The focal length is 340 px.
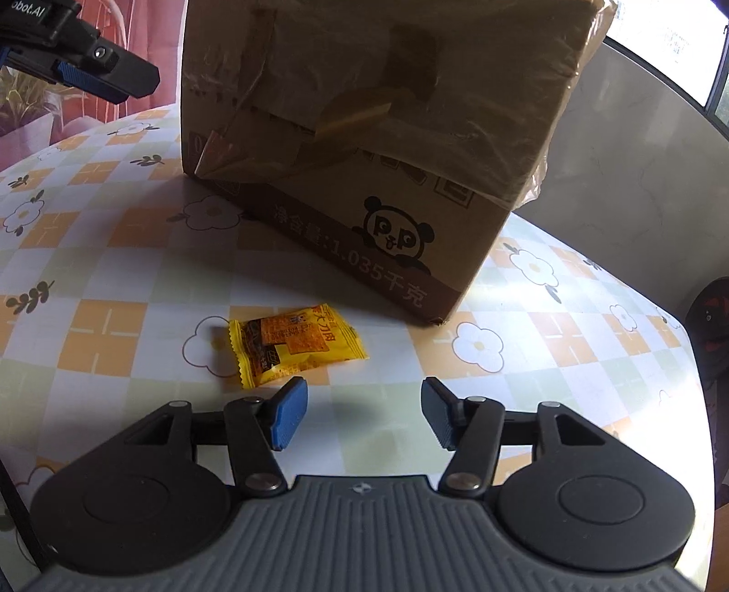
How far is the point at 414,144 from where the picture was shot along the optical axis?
15.2 cm

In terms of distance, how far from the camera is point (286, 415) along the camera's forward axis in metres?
0.10

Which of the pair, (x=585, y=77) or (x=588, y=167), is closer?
(x=585, y=77)

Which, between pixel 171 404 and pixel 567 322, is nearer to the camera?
pixel 171 404

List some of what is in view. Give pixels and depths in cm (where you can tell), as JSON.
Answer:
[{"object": "box", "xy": [387, 114]}, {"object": "small yellow snack packet", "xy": [296, 344], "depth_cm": 17.1}]

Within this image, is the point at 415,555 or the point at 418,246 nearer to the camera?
the point at 415,555

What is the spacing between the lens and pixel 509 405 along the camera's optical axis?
18.5cm

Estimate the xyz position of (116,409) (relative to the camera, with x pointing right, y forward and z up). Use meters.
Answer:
(-0.124, 0.132, -0.055)

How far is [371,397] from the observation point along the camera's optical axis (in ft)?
0.57

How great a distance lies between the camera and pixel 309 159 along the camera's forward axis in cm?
17.3

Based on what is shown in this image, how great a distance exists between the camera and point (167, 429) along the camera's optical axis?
0.07 meters

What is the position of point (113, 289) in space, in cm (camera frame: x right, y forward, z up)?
(-16.5, 18.1, 0.7)

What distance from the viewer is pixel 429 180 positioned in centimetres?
16.5

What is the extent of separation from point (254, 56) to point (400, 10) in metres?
0.11

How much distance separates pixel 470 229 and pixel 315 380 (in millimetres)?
113

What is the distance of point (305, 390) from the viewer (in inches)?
4.86

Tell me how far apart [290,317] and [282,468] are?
81mm

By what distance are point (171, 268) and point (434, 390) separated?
189 mm
